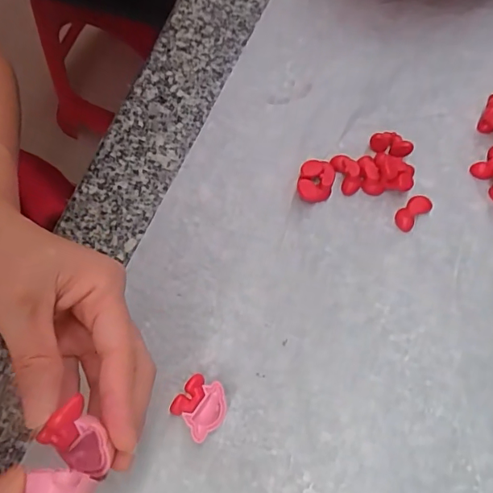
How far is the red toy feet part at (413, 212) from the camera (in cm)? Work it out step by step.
Edges: (397, 227), (428, 197)
True size: about 3.2 cm
Size in the image = sqrt((428 - 397)^2 + (227 - 197)^2) = 43 px
Focal length: about 470 px
Distance from the camera = focal length * true size / size in the image = 470 * 3.2 / 43 = 35.0 cm
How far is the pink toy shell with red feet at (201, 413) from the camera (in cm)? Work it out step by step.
Edges: (222, 384), (184, 422)
True size: about 3.6 cm
Size in the image = sqrt((222 - 184)^2 + (422 - 384)^2) = 54 px
Distance from the camera = focal length * true size / size in the image = 470 * 3.6 / 54 = 31.3 cm
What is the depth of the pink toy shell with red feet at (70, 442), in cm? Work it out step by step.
Edges: (49, 418), (110, 469)
True size: about 3.5 cm
Size in the image = sqrt((110 - 49)^2 + (469 - 418)^2) = 80 px
Distance from the camera = focal length * true size / size in the image = 470 * 3.5 / 80 = 20.6 cm
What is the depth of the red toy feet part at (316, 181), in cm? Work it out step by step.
Edges: (316, 159), (316, 203)
True size: about 3.3 cm
Size in the image = 203 - 159 = 44 px
Distance from the camera = focal length * true size / size in the image = 470 * 3.3 / 44 = 35.2 cm
